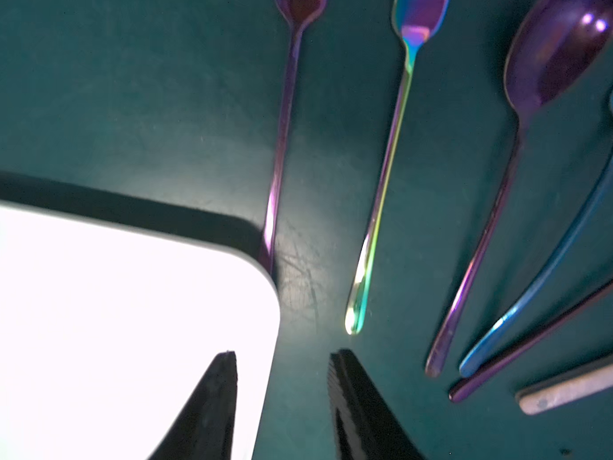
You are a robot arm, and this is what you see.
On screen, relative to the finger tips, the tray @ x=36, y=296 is higher.
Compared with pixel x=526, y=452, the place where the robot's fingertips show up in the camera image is higher.
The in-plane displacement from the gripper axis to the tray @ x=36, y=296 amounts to 15.1 centimetres to the left and 3.6 centimetres down.
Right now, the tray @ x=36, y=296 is 17.4 centimetres from the gripper tips.
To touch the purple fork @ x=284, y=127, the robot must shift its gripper 0.1 centimetres to the left, 5.6 centimetres up and 9.1 centimetres forward.
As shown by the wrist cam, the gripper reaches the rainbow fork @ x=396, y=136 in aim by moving up.
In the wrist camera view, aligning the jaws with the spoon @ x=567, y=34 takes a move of 11.4 centimetres to the right and 9.4 centimetres up.
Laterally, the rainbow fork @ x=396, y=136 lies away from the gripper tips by 5.5 centimetres to the right.
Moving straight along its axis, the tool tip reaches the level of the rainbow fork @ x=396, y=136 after 8.9 centimetres.
